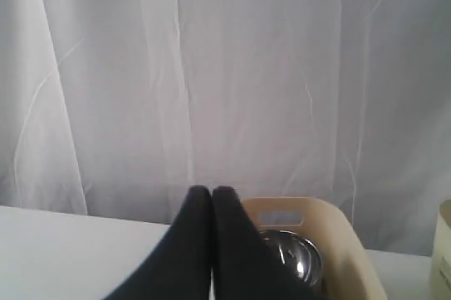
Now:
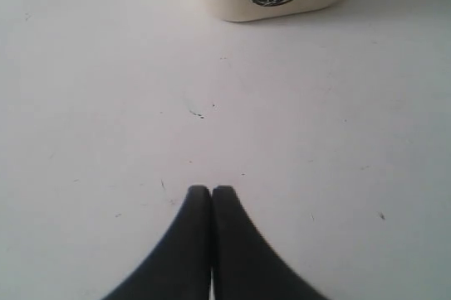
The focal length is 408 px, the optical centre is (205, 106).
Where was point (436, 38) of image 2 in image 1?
out of view
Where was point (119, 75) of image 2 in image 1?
out of view
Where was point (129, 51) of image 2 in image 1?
out of view
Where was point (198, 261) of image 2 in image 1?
on the gripper
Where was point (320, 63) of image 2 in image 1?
out of view
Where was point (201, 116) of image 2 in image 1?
out of view
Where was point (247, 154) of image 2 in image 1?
out of view
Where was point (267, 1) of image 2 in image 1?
out of view
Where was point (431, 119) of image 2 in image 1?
out of view
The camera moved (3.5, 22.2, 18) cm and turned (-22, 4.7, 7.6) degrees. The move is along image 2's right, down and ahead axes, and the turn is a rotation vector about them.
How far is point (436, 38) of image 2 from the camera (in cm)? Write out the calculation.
Match in image 1: out of view, so can't triangulate
Depth by eye ≈ 36.7 cm
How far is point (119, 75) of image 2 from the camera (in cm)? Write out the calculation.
Match in image 1: out of view, so can't triangulate
Depth by eye ≈ 36.0 cm
